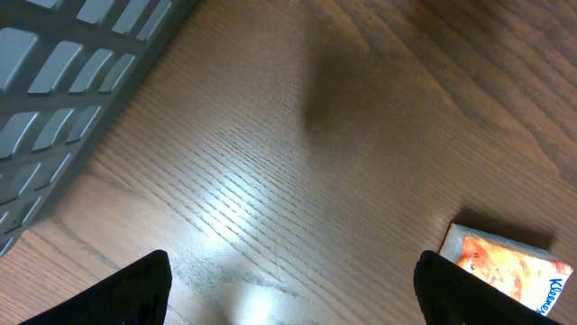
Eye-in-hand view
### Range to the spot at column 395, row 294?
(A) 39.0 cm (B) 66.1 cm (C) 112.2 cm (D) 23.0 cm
D

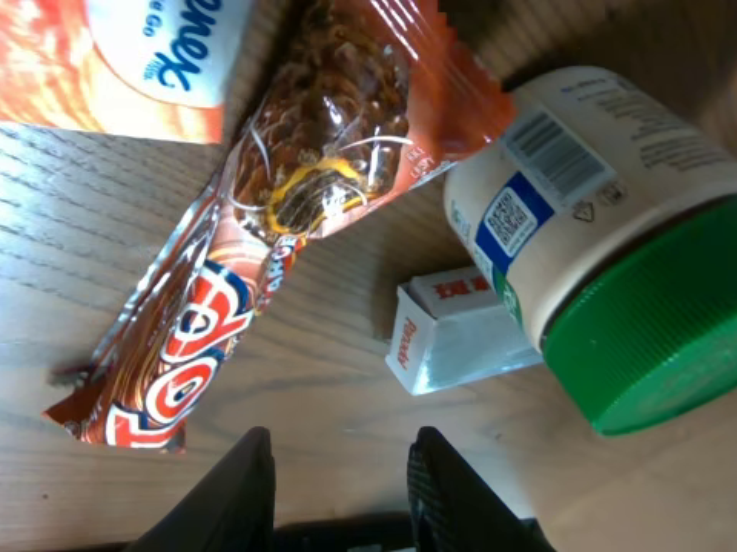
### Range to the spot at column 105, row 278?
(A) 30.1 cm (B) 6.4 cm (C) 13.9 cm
C

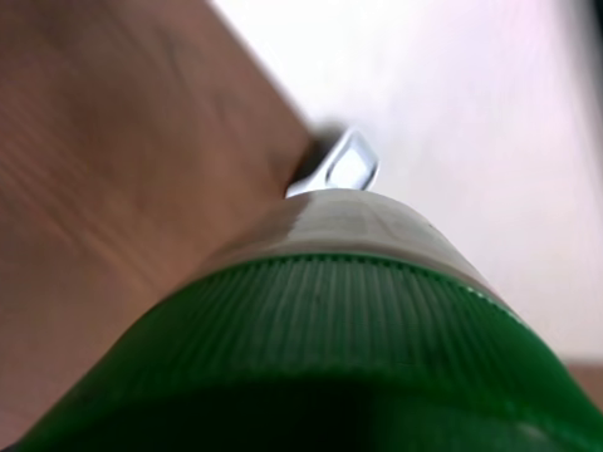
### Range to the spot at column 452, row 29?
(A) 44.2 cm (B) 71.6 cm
A

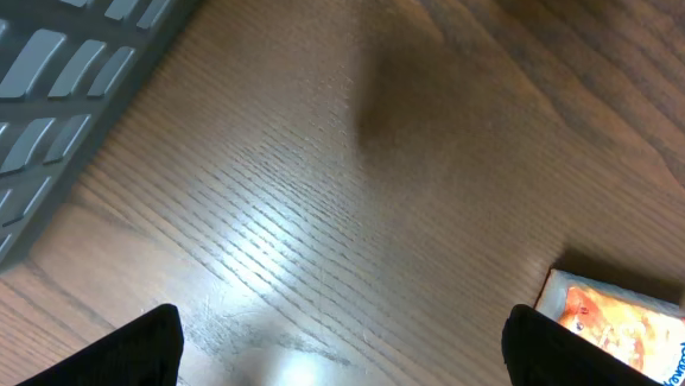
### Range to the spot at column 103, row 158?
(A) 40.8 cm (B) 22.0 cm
B

